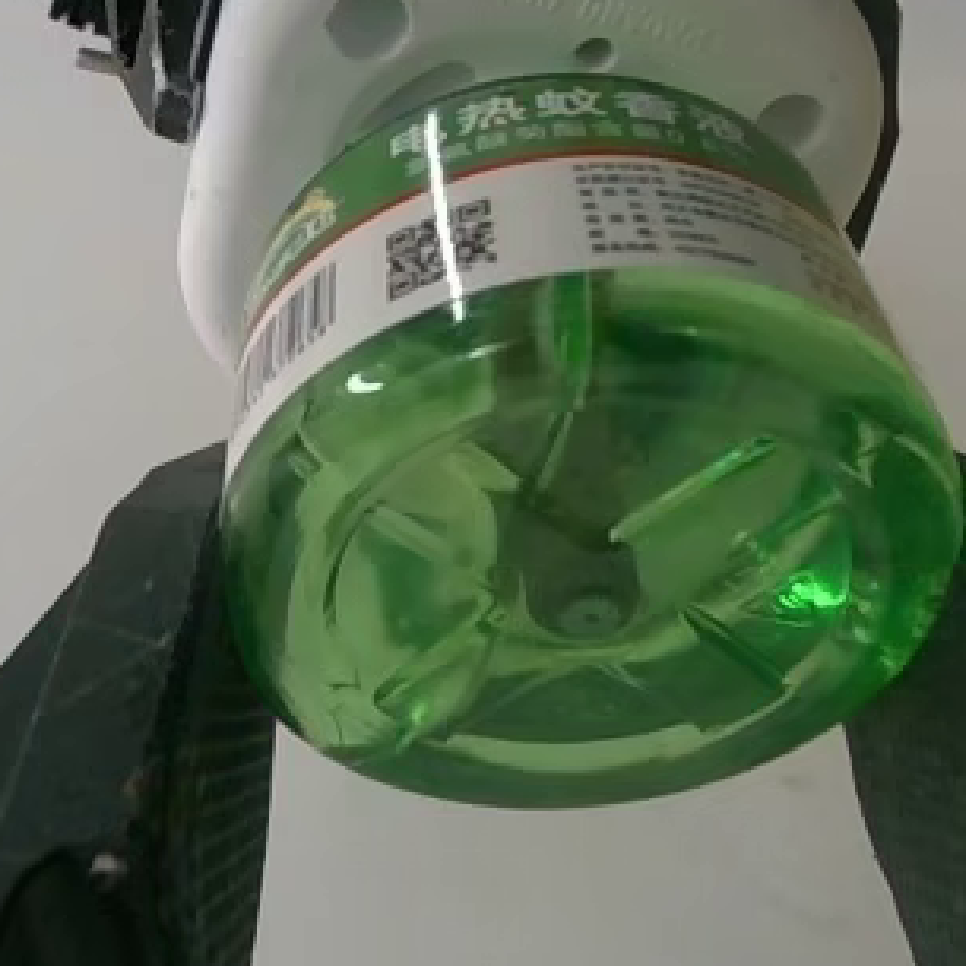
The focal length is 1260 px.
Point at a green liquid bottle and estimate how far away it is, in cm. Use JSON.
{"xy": [590, 505], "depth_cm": 7.0}
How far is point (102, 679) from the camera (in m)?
0.065
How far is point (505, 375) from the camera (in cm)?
6.4
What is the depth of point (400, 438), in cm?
6.6
